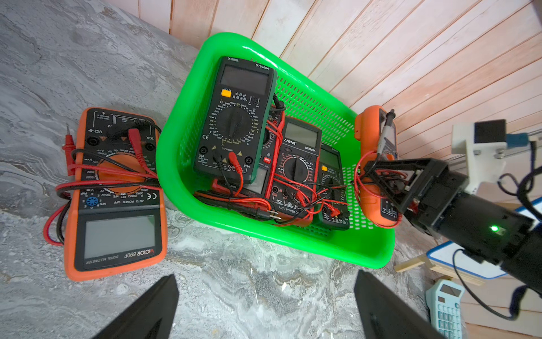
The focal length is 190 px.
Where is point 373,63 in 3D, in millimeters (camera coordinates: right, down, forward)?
(220, -210, 387)

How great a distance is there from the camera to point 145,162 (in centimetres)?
22.2

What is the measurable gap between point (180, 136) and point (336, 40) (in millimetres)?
334

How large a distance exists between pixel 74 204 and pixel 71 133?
0.108 m

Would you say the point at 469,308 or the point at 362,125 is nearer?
the point at 362,125

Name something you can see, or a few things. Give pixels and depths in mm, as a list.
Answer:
- green-cased meter [234,117]: 241 mm
- red-cased meter [295,164]: 326 mm
- basket [293,243]: 218 mm

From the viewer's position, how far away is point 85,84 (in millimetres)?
253

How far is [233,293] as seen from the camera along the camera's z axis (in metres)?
0.262

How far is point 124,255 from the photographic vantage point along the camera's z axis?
18.5 centimetres

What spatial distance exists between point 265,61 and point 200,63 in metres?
0.112

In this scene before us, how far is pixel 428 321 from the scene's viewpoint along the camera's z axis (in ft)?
1.473

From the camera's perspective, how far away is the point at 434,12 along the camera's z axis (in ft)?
1.013

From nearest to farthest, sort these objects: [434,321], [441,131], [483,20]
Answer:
[483,20] < [434,321] < [441,131]

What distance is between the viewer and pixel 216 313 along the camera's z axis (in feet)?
0.803

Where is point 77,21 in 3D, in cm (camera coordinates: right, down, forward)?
(-27.1, -20.5, 27.2)

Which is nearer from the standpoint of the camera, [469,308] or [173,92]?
[173,92]

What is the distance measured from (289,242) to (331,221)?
0.486ft

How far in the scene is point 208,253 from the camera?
262mm
